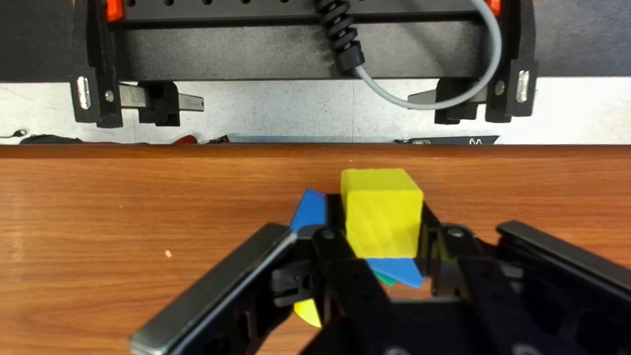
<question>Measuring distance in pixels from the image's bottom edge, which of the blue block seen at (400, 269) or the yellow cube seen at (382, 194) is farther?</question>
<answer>The yellow cube</answer>
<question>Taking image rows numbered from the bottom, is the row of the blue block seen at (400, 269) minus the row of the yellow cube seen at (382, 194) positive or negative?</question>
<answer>Negative</answer>
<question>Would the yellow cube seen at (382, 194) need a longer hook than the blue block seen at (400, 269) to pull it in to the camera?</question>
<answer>No</answer>
